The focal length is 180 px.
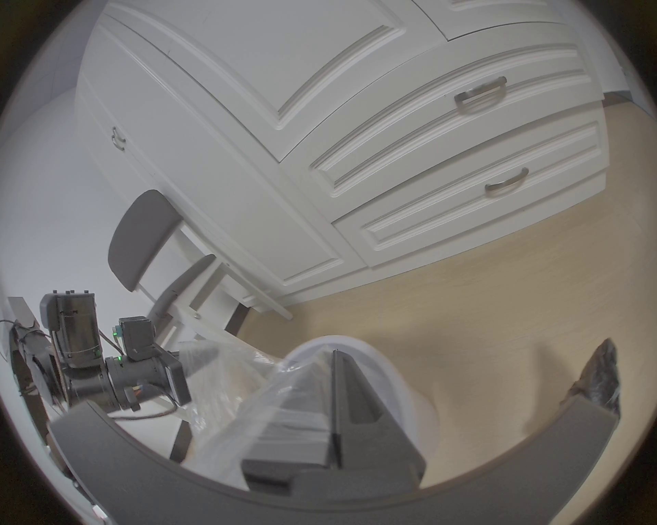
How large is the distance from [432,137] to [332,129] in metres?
0.177

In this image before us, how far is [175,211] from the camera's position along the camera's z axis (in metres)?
0.474

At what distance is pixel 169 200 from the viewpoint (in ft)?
1.605

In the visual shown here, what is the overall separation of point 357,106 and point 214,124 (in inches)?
12.50

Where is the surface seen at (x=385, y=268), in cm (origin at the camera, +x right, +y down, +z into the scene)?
(17.1, 1.6, 51.7)

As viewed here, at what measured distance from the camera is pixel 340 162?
12.42 inches

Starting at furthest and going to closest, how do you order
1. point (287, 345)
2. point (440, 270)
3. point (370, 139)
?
1. point (287, 345)
2. point (440, 270)
3. point (370, 139)

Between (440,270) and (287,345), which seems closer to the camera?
(440,270)

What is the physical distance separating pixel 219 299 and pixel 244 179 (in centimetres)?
94.4

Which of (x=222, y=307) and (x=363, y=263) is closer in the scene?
(x=363, y=263)

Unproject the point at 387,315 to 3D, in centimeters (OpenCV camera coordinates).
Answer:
(16.2, 14.5, 46.0)

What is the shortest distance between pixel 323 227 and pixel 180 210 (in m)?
0.543

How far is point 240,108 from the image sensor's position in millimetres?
268

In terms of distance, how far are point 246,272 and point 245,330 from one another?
51.6 centimetres

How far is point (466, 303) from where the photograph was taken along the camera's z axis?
1.080 feet

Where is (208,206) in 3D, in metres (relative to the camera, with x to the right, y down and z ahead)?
(-0.379, -0.178, 0.481)

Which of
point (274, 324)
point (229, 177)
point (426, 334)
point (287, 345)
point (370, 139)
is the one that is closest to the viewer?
point (370, 139)

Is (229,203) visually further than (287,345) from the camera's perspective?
No

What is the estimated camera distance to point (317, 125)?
0.279 metres

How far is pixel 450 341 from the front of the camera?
30.4 cm

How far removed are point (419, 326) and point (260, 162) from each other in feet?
1.732

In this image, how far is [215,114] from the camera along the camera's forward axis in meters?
0.277

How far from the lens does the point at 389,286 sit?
20.70 inches
